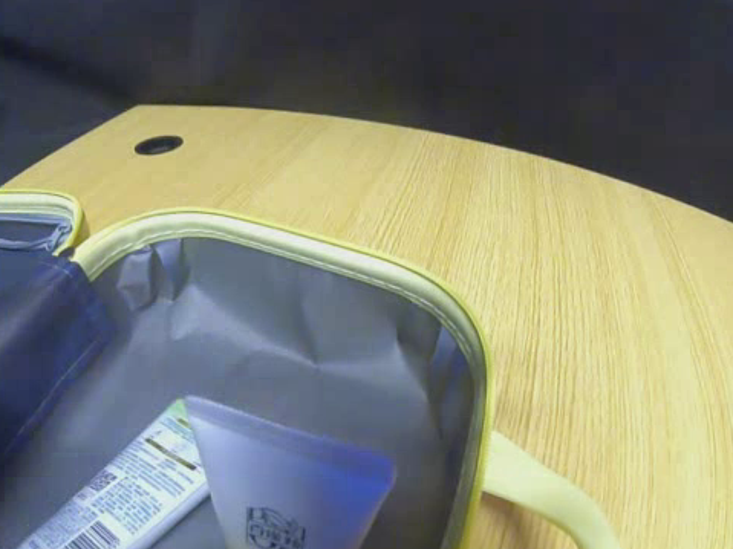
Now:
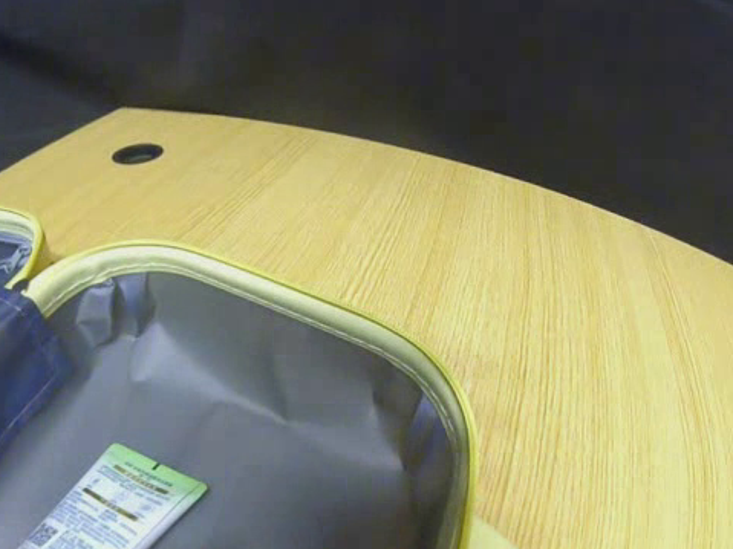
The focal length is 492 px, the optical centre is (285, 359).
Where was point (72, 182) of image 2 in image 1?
[99, 173]
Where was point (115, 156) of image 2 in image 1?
[137, 148]
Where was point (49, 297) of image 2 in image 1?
[94, 262]
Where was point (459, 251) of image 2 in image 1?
[470, 217]
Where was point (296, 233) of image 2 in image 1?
[315, 207]
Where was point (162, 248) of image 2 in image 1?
[196, 214]
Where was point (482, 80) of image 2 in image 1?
[479, 59]
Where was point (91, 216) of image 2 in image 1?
[121, 200]
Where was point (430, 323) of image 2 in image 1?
[447, 277]
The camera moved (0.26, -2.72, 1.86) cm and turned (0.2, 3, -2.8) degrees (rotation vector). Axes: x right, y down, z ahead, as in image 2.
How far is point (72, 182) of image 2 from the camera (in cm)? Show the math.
Same point in image 1: (99, 173)
Lens distortion: too large to triangulate
Depth ≈ 40.1 cm
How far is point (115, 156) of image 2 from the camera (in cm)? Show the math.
Same point in image 1: (137, 148)
Lens distortion: too large to triangulate
Depth ≈ 43.0 cm
